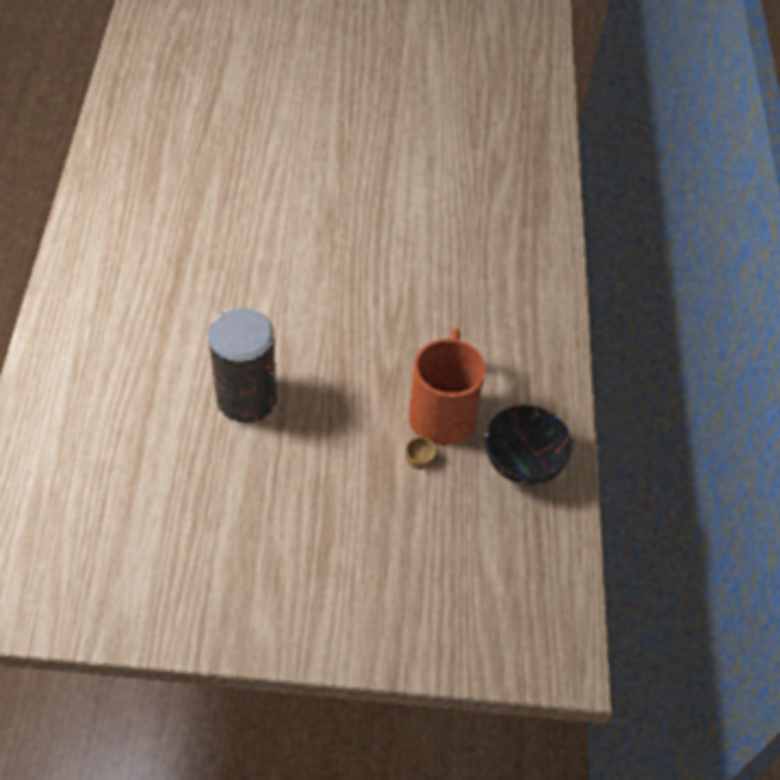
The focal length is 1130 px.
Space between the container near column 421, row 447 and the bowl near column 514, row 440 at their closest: 5.1 cm
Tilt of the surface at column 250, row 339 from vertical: 89°
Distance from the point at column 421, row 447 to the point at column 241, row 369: 21.1 cm
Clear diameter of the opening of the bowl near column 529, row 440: 8.4 cm
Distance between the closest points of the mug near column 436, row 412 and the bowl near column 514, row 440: 1.9 cm
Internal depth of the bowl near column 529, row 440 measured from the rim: 3.4 cm
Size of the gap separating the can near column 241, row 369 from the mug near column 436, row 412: 14.1 cm
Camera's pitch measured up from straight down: 35°
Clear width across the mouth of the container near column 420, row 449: 2.9 cm
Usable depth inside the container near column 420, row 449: 1.3 cm
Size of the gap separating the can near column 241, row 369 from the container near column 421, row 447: 14.7 cm
